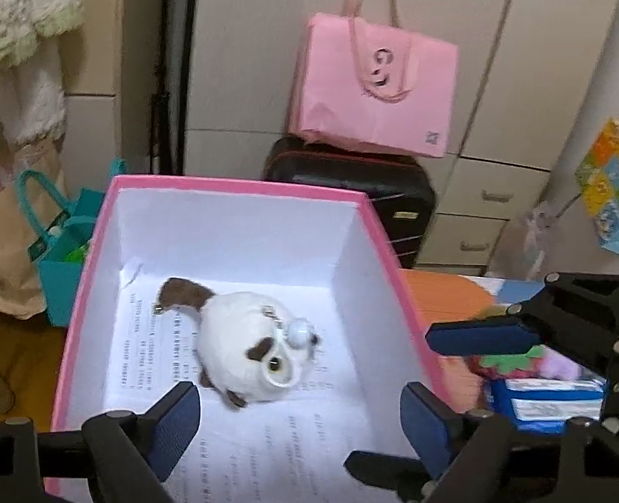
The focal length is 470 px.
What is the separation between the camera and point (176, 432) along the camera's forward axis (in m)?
0.12

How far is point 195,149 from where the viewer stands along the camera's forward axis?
3.457 ft

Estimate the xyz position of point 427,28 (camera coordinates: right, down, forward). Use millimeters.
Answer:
(268, -506, 947)

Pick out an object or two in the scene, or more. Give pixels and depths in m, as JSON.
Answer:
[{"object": "black suitcase", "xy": [389, 180], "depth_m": 0.955}, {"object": "white plush animal", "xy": [253, 347], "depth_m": 0.302}, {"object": "blue packet", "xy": [550, 397], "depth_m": 0.350}, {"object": "pink paper bag", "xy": [378, 84], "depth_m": 0.903}]

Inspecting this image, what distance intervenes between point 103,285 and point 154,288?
0.09 meters

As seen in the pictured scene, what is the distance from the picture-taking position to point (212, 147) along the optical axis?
1.06 m

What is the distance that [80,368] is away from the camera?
0.23 meters

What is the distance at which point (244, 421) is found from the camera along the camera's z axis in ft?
1.06

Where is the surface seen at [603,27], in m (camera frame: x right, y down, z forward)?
(0.792, -0.617, 0.971)

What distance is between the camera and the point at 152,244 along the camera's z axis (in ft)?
1.27

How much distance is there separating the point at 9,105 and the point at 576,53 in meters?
1.41

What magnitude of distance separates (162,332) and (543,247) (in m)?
1.22

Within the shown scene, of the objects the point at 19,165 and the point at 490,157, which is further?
the point at 490,157

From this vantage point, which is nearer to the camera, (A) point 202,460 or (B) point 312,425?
(A) point 202,460

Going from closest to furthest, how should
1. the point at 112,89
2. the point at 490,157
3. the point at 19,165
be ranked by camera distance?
the point at 19,165, the point at 112,89, the point at 490,157

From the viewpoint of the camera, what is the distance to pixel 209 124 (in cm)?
102.0

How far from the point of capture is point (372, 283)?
360 mm

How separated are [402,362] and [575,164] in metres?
1.17
